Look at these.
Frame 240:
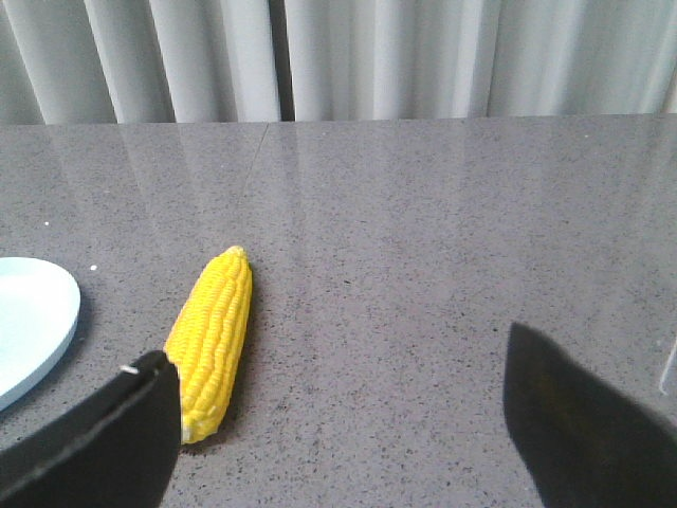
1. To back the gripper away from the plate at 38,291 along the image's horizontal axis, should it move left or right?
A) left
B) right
B)
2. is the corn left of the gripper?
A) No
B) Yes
B)
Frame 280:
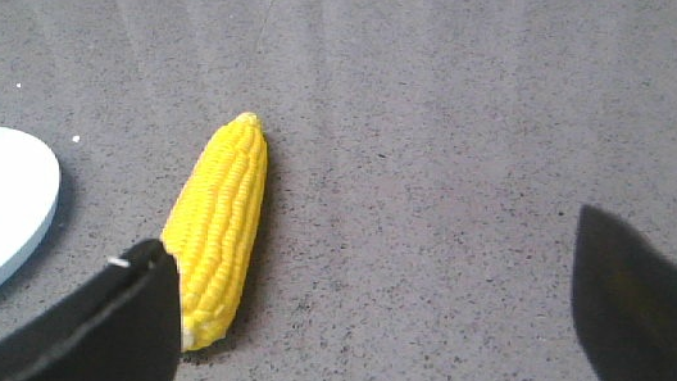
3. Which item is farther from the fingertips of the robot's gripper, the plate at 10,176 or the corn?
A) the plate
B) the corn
A)
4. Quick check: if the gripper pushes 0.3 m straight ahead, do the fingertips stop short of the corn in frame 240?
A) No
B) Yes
A)
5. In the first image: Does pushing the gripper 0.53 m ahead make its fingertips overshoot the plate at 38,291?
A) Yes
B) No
A)
